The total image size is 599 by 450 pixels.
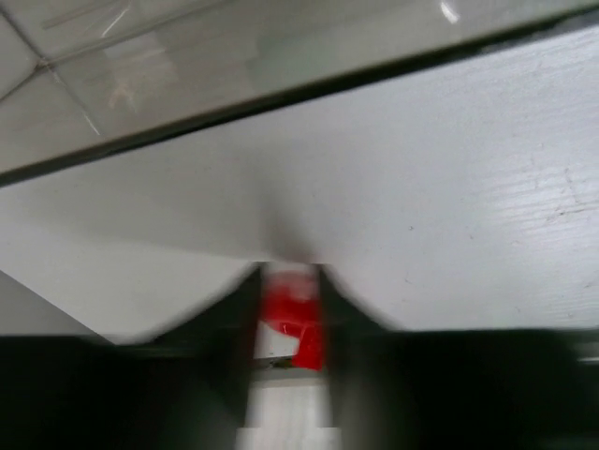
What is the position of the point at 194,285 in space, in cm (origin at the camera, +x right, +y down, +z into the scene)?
(-5.2, 2.7, 17.7)

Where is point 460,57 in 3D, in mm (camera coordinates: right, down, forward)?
(39, -43, 91)

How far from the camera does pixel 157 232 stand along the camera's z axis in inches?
5.90

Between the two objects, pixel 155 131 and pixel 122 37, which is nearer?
pixel 122 37

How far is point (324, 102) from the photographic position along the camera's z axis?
0.10 m

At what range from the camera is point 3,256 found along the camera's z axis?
0.17 metres

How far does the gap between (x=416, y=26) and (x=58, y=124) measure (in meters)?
0.11

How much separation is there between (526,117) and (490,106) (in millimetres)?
11

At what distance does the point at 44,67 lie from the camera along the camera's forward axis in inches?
3.95

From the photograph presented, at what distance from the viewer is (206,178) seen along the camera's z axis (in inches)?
4.99

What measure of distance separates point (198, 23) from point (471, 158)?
8.6 cm

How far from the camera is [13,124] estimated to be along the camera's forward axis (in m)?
0.12

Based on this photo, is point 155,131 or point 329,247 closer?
point 155,131

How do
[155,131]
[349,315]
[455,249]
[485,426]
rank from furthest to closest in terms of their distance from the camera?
[455,249]
[155,131]
[349,315]
[485,426]

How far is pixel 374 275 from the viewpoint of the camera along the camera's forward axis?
160 mm

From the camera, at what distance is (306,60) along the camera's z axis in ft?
0.31

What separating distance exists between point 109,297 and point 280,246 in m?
0.11
